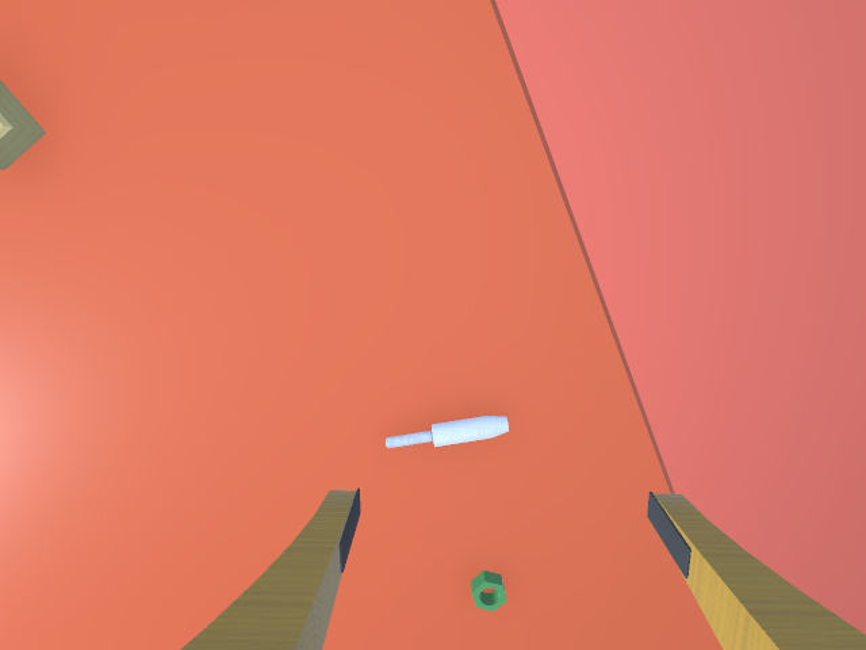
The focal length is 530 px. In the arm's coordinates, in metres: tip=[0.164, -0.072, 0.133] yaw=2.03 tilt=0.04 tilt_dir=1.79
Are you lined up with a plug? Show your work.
Plug: pixel (455, 432)
Where the gripper would land: (479, 402)
Offset right in the image ~ -0.008 m
Offset up in the image ~ -0.008 m
Image right, in the arm's axes = (cos(yaw), sin(yaw)) = (cos(2.03), sin(2.03)) = (-0.443, 0.896)
Image up, in the arm's axes = (-sin(yaw), cos(yaw)) = (-0.896, -0.443)
Move = offset right * image right + offset up * image up = -0.008 * (-0.443, 0.896) + (-0.008) * (-0.896, -0.443) = (0.011, -0.004) m
Goal = tip + move = (0.164, -0.072) + (0.011, -0.004) = (0.175, -0.076) m
Distance to move = sqrt(0.011**2 + (-0.004)**2) = 0.012 m
Lined up (within 0.02 m)? 0.012 < 0.02, so yes
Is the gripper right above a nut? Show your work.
Nut: pixel (491, 597)
Where the gripper would land: (479, 402)
Offset right in the image ~ 0.006 m
Offset up in the image ~ -0.084 m
Image right, in the arm's axes = (cos(yaw), sin(yaw)) = (cos(2.03), sin(2.03)) = (-0.443, 0.896)
Image up, in the arm's axes = (-sin(yaw), cos(yaw)) = (-0.896, -0.443)
Move = offset right * image right + offset up * image up = 0.006 * (-0.443, 0.896) + (-0.084) * (-0.896, -0.443) = (0.073, 0.043) m
Goal = tip + move = (0.164, -0.072) + (0.073, 0.043) = (0.237, -0.029) m
Distance to move = sqrt(0.073**2 + 0.043**2) = 0.085 m
Lined up (within 0.02 m)? 0.085 >= 0.02, so no
